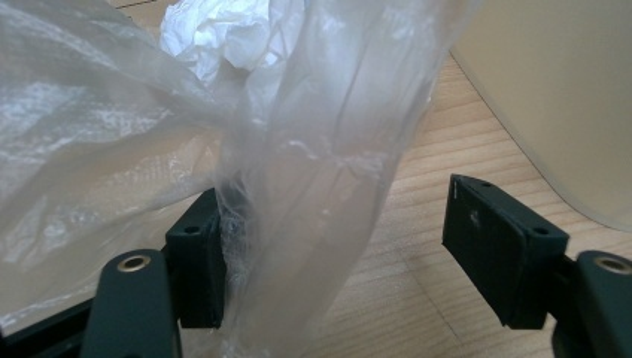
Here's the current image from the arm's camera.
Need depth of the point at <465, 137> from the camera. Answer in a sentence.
Seen from the camera, the point at <465, 137> lies at a depth of 149 mm.
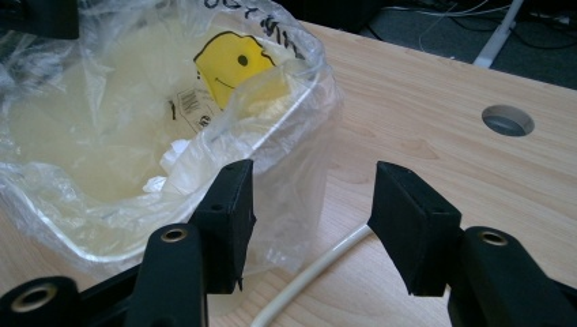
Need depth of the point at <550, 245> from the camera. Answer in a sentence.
Seen from the camera, the point at <550, 245> lies at a depth of 234 mm.
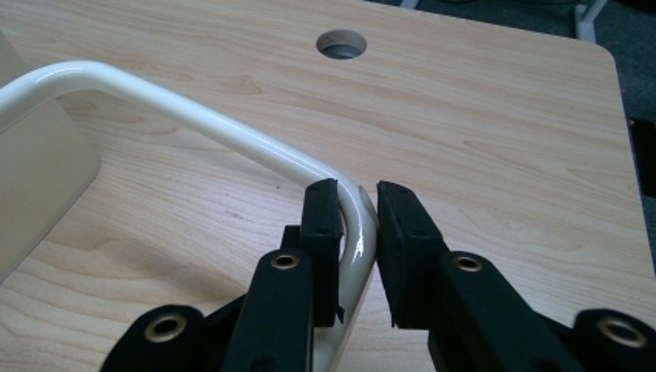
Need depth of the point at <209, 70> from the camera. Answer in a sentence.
Seen from the camera, the point at <209, 70> lies at a depth of 307 mm.
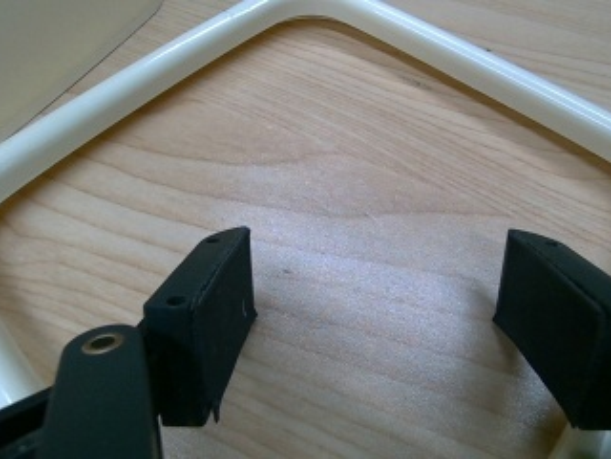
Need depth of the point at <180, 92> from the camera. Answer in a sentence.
Seen from the camera, the point at <180, 92> lies at a depth of 150 mm.
